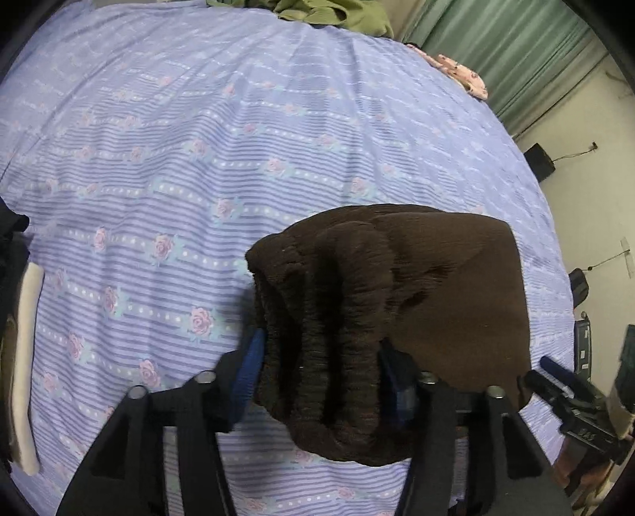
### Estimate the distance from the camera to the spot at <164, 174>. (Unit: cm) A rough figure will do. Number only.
20

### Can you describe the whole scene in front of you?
I'm looking down at a bed covered with a striped, rose-patterned sheet, with a folded dark brown cloth lying on it between my black grippers. More fabric is piled around the edges of the bed, including a green cloth at the top and dark and cream items on the left. A green curtain and a pale wall are in the background, and another black mechanical device is on the right.

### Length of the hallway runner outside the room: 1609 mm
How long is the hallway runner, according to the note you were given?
1609 mm

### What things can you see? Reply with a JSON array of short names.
["floral striped bedsheet", "folded brown cloth", "black grippers", "olive green cloth", "pink patterned cloth", "dark and cream folded fabric", "green curtain", "pale wall", "black mechanical device"]

